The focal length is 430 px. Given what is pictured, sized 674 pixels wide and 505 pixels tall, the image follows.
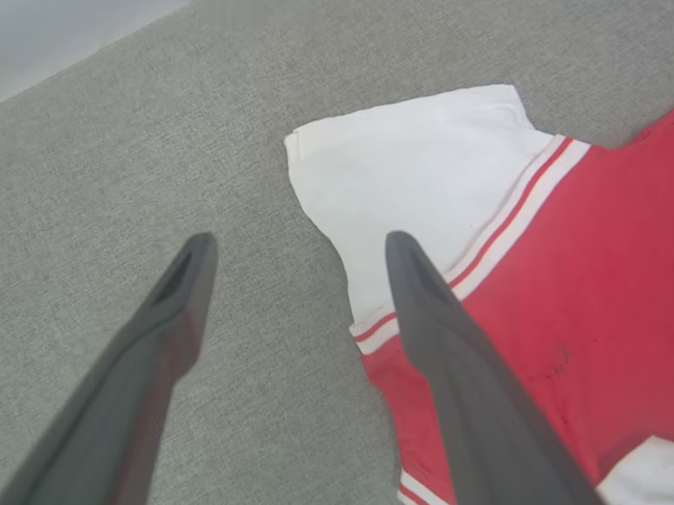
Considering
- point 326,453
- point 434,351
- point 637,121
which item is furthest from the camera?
point 637,121

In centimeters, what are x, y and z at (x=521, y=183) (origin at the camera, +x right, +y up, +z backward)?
(10.6, 4.0, -24.7)

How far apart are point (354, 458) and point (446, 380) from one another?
0.590ft

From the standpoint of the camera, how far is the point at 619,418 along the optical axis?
0.233 metres

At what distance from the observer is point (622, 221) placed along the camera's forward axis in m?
0.248

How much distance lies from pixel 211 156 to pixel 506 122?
0.592ft

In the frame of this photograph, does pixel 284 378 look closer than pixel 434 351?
No

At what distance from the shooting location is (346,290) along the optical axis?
243 mm

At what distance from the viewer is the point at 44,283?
247 millimetres

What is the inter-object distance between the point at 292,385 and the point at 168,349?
0.168 metres

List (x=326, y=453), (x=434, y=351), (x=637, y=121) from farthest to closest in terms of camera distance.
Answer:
(x=637, y=121) → (x=326, y=453) → (x=434, y=351)

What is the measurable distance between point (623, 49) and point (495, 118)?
0.103 m

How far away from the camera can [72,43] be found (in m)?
0.426

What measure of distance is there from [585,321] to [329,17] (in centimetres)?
24.4

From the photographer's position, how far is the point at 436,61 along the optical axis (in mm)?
268

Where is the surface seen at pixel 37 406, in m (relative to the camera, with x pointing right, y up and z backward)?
(-0.168, -0.087, -0.236)

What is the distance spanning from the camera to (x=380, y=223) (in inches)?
9.63

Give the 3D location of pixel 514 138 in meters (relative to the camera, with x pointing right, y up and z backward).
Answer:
(0.105, 0.068, -0.252)

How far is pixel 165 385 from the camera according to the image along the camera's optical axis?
0.076m

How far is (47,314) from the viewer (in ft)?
0.800

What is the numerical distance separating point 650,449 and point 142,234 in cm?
29.5

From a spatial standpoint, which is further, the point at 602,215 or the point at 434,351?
the point at 602,215
